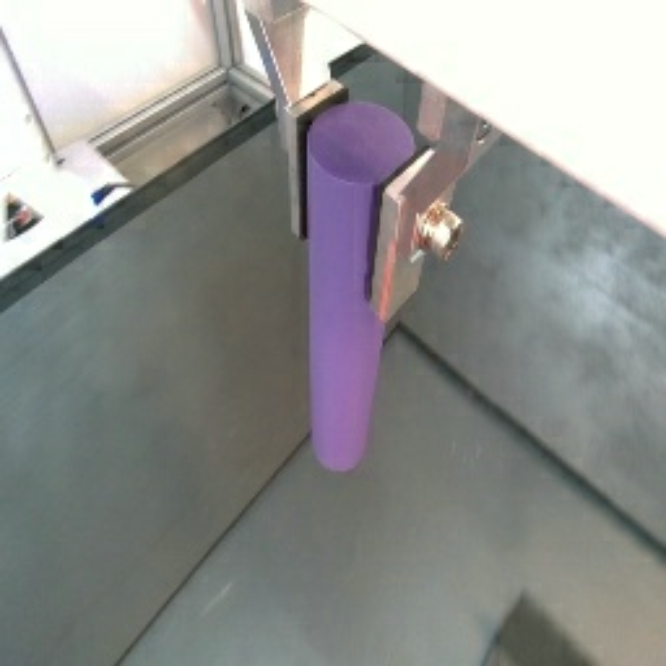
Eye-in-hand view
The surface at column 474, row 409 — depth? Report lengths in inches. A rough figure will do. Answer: 17 in
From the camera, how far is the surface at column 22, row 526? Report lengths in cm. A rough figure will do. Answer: 28 cm
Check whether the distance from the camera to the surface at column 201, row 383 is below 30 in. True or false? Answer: true
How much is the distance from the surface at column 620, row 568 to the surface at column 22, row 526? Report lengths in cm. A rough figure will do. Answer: 47 cm
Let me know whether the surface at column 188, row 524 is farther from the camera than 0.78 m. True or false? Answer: false
